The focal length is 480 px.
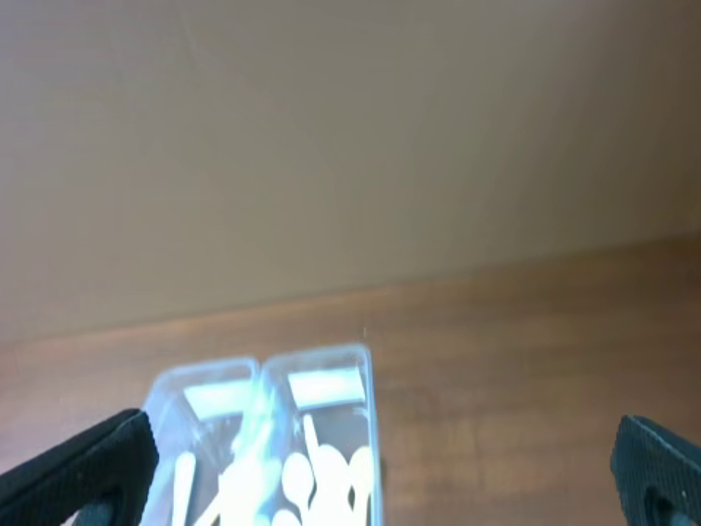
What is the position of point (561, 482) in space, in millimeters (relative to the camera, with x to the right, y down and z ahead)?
(220, 229, 477)

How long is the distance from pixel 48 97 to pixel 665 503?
0.745m

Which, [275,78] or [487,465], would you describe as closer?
[487,465]

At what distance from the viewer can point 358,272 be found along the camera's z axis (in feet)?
2.606

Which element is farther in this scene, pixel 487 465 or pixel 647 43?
pixel 647 43

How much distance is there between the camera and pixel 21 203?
2.368ft

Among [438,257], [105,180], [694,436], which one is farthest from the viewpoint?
[438,257]

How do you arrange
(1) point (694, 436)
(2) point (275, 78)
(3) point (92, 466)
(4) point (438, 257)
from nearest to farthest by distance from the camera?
(3) point (92, 466)
(1) point (694, 436)
(2) point (275, 78)
(4) point (438, 257)

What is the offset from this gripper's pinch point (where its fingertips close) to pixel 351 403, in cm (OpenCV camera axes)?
(-0.4, 14.7, 51.7)

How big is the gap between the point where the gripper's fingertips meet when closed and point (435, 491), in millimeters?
465

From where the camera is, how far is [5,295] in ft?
2.720

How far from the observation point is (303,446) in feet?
1.901

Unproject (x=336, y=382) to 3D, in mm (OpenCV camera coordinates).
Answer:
(-16, 149, 595)

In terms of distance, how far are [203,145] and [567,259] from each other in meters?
0.592

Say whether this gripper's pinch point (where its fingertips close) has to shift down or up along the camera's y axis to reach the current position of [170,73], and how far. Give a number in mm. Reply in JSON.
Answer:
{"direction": "up", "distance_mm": 271}

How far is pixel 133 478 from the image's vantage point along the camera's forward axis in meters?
0.090

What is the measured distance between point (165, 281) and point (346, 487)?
1.537ft

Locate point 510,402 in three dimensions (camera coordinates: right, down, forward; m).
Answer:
(0.197, 0.171, 0.569)

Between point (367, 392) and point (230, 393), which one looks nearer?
point (367, 392)

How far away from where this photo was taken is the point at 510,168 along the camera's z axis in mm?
678

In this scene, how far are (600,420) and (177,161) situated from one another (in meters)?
0.637

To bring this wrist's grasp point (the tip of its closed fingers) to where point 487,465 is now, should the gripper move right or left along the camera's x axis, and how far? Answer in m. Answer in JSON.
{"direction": "right", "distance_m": 0.145}

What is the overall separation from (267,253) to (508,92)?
43.2 cm

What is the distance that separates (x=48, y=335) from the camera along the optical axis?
885 mm

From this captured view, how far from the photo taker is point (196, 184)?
27.53 inches

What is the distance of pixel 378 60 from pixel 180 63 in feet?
0.805

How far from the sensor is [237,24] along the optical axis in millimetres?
567
